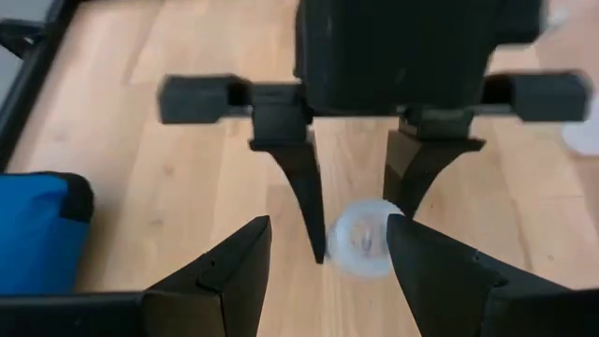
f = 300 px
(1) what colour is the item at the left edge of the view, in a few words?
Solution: blue with a black edge
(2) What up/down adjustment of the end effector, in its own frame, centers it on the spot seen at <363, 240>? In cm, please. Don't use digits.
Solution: down two centimetres
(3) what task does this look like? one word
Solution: handover
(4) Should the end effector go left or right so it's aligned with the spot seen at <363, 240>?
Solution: right
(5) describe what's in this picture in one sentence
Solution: Two black grippers face each other around a small, round, pale translucent object above a light wood surface, with a blue and black item at the left.
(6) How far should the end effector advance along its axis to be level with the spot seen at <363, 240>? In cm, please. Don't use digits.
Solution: two centimetres
